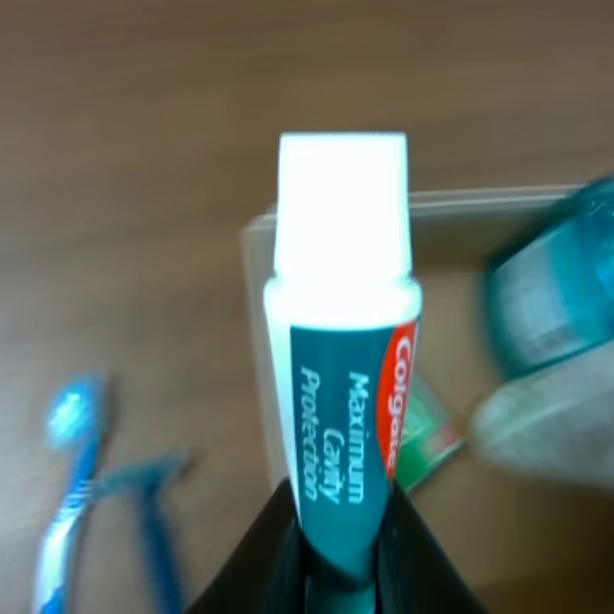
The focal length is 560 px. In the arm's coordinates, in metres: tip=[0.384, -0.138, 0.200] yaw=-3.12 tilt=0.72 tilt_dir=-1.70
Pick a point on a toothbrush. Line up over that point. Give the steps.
Toothbrush: pixel (77, 410)
Where the gripper would land: (340, 504)
Error right in the picture ~ -0.113 m
Error up in the picture ~ 0.028 m
Picture right, in the arm's axes = (cos(yaw), sin(yaw)) = (cos(-3.12), sin(-3.12)) = (-1.000, -0.022)
Picture up, in the arm's axes = (-sin(yaw), cos(yaw)) = (0.022, -1.000)
Move = error right * picture right + error up * picture up = -0.113 * (-1.000, -0.022) + 0.028 * (0.022, -1.000) = (0.114, -0.026) m
Goal = tip + move = (0.384, -0.138) + (0.114, -0.026) = (0.498, -0.164) m
Distance to move = sqrt(0.114**2 + (-0.026)**2) = 0.117 m
Lined up to begin with (within 0.02 m)? 0.117 >= 0.02, so no
